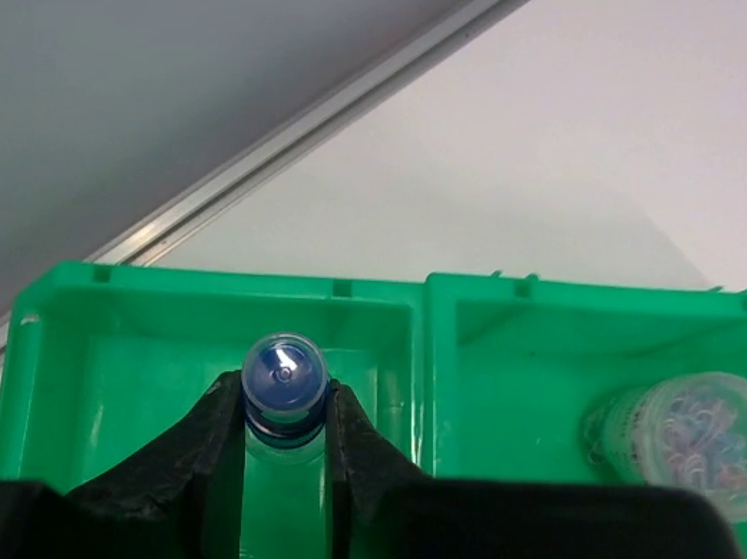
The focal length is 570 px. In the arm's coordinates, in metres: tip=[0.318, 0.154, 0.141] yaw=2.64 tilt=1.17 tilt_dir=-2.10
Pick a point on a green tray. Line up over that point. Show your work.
Green tray: at (476, 371)
Spot straight below the gripper: (286, 393)
Offset right in the image ≈ 0.094 m
Offset up in the image ≈ 0.033 m
Image right, in the arm's axes = (cos(yaw), sin(yaw)) = (cos(2.64), sin(2.64)) = (-0.877, 0.481)
Image up, in the arm's axes = (-sin(yaw), cos(yaw)) = (-0.481, -0.877)
Move = offset right × image right + offset up × image up = 0.094 × (-0.877, 0.481) + 0.033 × (-0.481, -0.877) = (-0.098, 0.016) m
Target = tip + move = (0.318, 0.154) + (-0.098, 0.016) = (0.220, 0.170) m
Distance to move = √((-0.098)² + 0.016²) = 0.099 m
Lined up before the move (within 0.02 m)? 0.099 ≥ 0.02, so no
